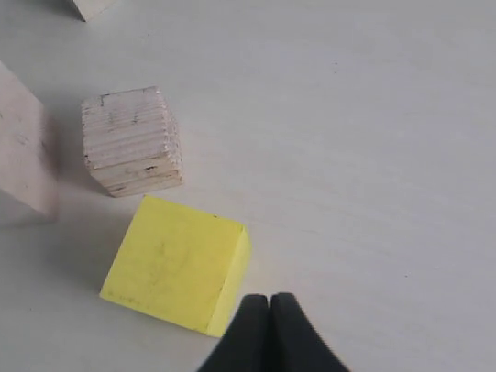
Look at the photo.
(1) need to line up on the smallest pale cube at (x=131, y=136), how much each way
[centimetres] Format: JSON Count left and up as positive.
Solution: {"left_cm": 7.9, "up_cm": 1.5}
(2) fingertips to the grained wood cube at (x=13, y=127), full move in tool frame pls
[centimetres] Format: JSON Positive means left and up and forward.
Solution: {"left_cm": 14.1, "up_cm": 2.3, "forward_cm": 15.6}
(3) does the gripper need to shift left to line up with the yellow cube at (x=178, y=268)
Format: JSON
Solution: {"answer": true}
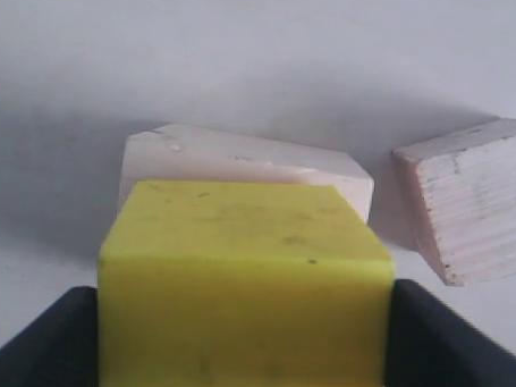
(4) need to line up on the bright yellow cube at (x=245, y=293), how much each way
[centimetres] Format: JSON Count left and up as positive.
Solution: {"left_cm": 0.0, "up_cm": 1.5}
(5) does the gripper need to shift left to line up with the smallest pale cube at (x=490, y=194)
Format: JSON
Solution: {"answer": false}
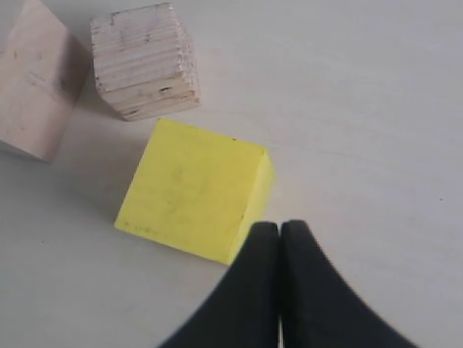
(6) need to line up on the smallest pale cube at (x=143, y=53), how much each way
[centimetres] Format: JSON Positive means left and up.
Solution: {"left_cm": 7.4, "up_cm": 1.4}
(7) does the gripper need to shift left to line up with the yellow cube at (x=200, y=188)
Format: JSON
Solution: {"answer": true}
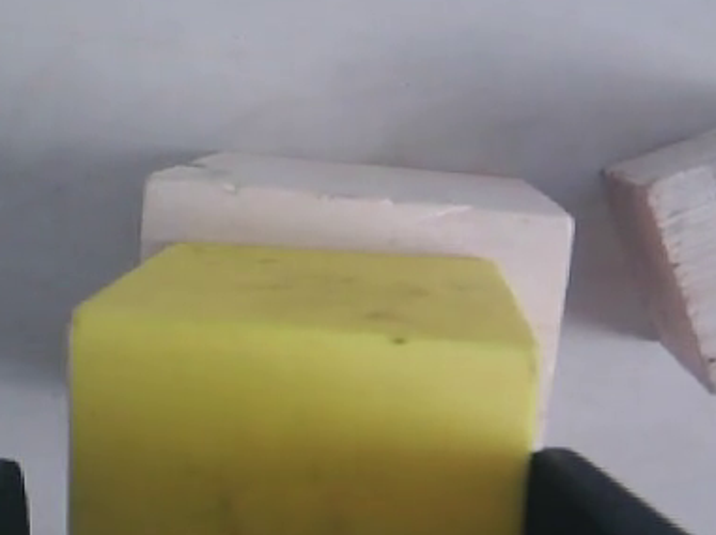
(8) need to line up on the bright yellow cube, how much each way
[centimetres] Format: JSON Positive means left and up.
Solution: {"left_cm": -0.4, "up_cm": 1.3}
